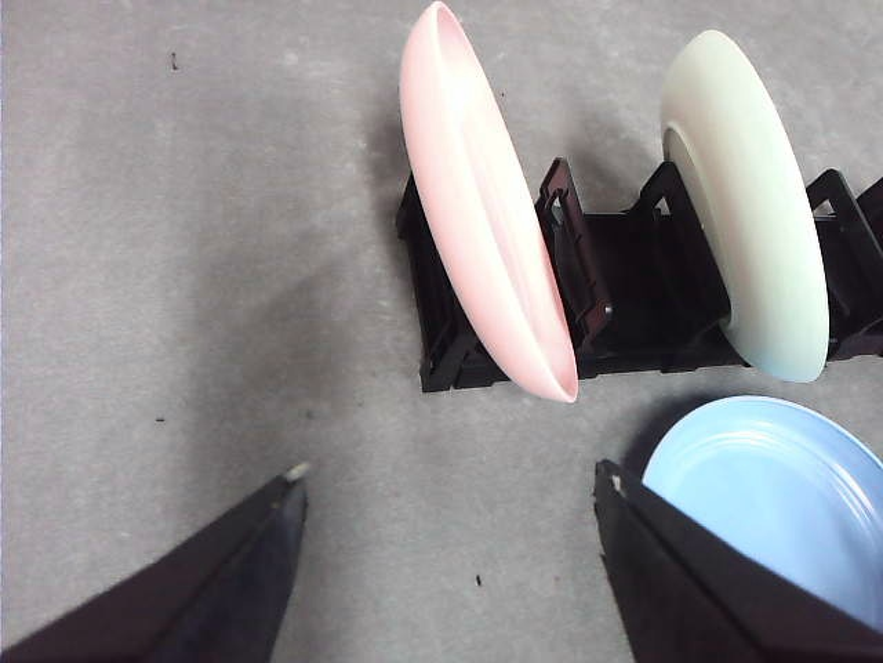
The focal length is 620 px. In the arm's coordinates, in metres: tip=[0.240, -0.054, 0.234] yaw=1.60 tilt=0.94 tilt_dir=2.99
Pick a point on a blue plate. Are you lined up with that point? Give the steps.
Blue plate: at (773, 485)
Where the gripper would land, going straight down: (354, 625)
Offset right in the picture: about 0.246 m
Offset up in the picture: about 0.081 m
Picture right, in the arm's axes = (cos(yaw), sin(yaw)) = (cos(1.60), sin(1.60)) = (-0.029, 1.000)
Picture up, in the arm's axes = (-sin(yaw), cos(yaw)) = (-1.000, -0.029)
Move = offset right * picture right + offset up * picture up = 0.246 * (-0.029, 1.000) + 0.081 * (-1.000, -0.029) = (-0.088, 0.244) m
Target = tip + move = (0.240, -0.054) + (-0.088, 0.244) = (0.152, 0.190) m
Distance to move = sqrt((-0.088)^2 + 0.244^2) = 0.259 m
Lined up (within 0.02 m)? 0.259 >= 0.02, so no
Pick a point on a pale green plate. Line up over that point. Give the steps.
Pale green plate: at (752, 207)
Where the gripper would land, going straight down: (354, 625)
Offset right in the picture: about 0.143 m
Offset up in the picture: about 0.146 m
Picture right, in the arm's axes = (cos(yaw), sin(yaw)) = (cos(1.60), sin(1.60)) = (-0.029, 1.000)
Picture up, in the arm's axes = (-sin(yaw), cos(yaw)) = (-1.000, -0.029)
Move = offset right * picture right + offset up * picture up = 0.143 * (-0.029, 1.000) + 0.146 * (-1.000, -0.029) = (-0.150, 0.139) m
Target = tip + move = (0.240, -0.054) + (-0.150, 0.139) = (0.090, 0.085) m
Distance to move = sqrt((-0.150)^2 + 0.139^2) = 0.205 m
Lined up already (within 0.02 m)? 0.205 >= 0.02, so no
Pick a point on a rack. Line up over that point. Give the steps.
Rack: at (635, 275)
Where the gripper would land, going straight down: (354, 625)
Offset right in the picture: about 0.169 m
Offset up in the picture: about 0.213 m
Picture right, in the arm's axes = (cos(yaw), sin(yaw)) = (cos(1.60), sin(1.60)) = (-0.029, 1.000)
Picture up, in the arm's axes = (-sin(yaw), cos(yaw)) = (-1.000, -0.029)
Move = offset right * picture right + offset up * picture up = 0.169 * (-0.029, 1.000) + 0.213 * (-1.000, -0.029) = (-0.218, 0.163) m
Target = tip + move = (0.240, -0.054) + (-0.218, 0.163) = (0.022, 0.109) m
Distance to move = sqrt((-0.218)^2 + 0.163^2) = 0.272 m
Lined up already (within 0.02 m)? 0.272 >= 0.02, so no
